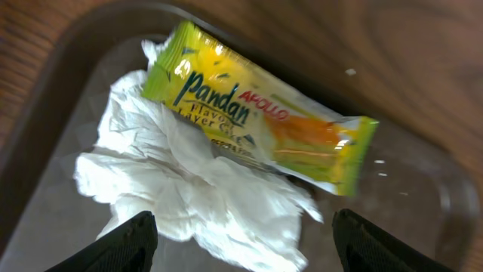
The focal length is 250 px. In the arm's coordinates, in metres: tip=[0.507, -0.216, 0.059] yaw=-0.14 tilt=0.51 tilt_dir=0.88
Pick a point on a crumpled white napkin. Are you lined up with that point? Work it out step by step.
Crumpled white napkin: at (189, 192)
Where the gripper would land: (223, 200)
Error right in the image ≈ -0.017 m
Error up in the image ≈ 0.005 m
Image right, in the arm's axes = (cos(yaw), sin(yaw)) = (cos(-0.14), sin(-0.14)) = (0.990, -0.140)
Image up, in the arm's axes = (-sin(yaw), cos(yaw)) = (0.140, 0.990)
Move = error right * image right + error up * image up = -0.017 * (0.990, -0.140) + 0.005 * (0.140, 0.990) = (-0.016, 0.007) m
New position = tip + move = (0.507, -0.216) + (-0.016, 0.007) = (0.491, -0.209) m
Distance to move = sqrt((-0.016)^2 + 0.007^2) = 0.017 m
Lined up (within 0.02 m)? 0.017 < 0.02, so yes
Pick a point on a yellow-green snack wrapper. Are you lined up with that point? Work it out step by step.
Yellow-green snack wrapper: at (256, 113)
Where the gripper would land: (223, 200)
Error right in the image ≈ 0.024 m
Error up in the image ≈ 0.046 m
Image right, in the arm's axes = (cos(yaw), sin(yaw)) = (cos(-0.14), sin(-0.14)) = (0.990, -0.140)
Image up, in the arm's axes = (-sin(yaw), cos(yaw)) = (0.140, 0.990)
Move = error right * image right + error up * image up = 0.024 * (0.990, -0.140) + 0.046 * (0.140, 0.990) = (0.030, 0.042) m
New position = tip + move = (0.507, -0.216) + (0.030, 0.042) = (0.537, -0.174) m
Distance to move = sqrt(0.030^2 + 0.042^2) = 0.052 m
Lined up (within 0.02 m)? 0.052 >= 0.02, so no
